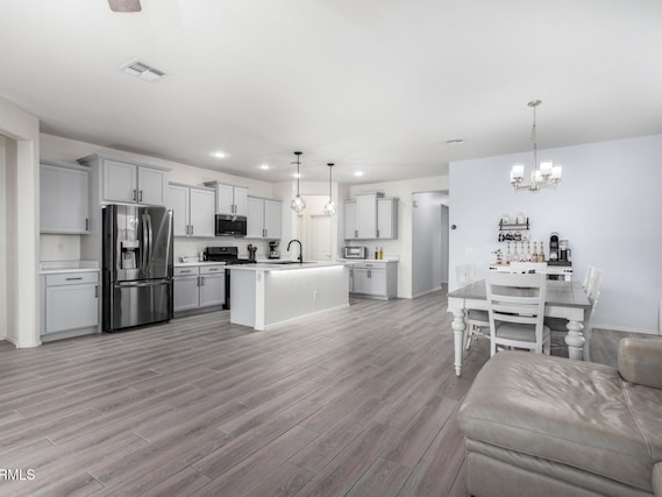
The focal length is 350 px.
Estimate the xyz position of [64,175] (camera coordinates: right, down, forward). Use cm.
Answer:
(-350, -96, 451)

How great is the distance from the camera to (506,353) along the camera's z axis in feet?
7.51

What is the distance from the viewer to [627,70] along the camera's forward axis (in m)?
2.95

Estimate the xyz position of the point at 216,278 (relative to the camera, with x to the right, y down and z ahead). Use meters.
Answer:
(-2.05, 0.54, 6.21)

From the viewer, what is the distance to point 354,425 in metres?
2.28

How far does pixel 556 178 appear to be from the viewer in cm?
387

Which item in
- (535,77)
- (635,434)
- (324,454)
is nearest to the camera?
(635,434)

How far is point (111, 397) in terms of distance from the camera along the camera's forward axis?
2643 mm

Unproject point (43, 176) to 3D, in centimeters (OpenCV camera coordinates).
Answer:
(-360, -90, 429)

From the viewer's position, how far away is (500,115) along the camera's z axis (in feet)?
13.0

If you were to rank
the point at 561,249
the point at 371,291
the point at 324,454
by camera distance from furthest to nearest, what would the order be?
the point at 371,291, the point at 561,249, the point at 324,454

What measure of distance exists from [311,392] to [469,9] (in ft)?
9.49

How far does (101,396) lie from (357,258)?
19.8 ft

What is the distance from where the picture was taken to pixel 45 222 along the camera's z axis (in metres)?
4.33

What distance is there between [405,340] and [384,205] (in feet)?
13.4

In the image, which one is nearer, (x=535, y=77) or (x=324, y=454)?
(x=324, y=454)

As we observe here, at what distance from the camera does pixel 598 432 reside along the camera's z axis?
1.34 meters

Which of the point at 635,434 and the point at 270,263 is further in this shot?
the point at 270,263

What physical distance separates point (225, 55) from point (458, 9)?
1.71 meters

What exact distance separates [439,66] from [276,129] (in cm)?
224

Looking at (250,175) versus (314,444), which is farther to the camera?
(250,175)

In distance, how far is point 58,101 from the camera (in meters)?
3.55

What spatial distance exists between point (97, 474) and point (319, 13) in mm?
2919
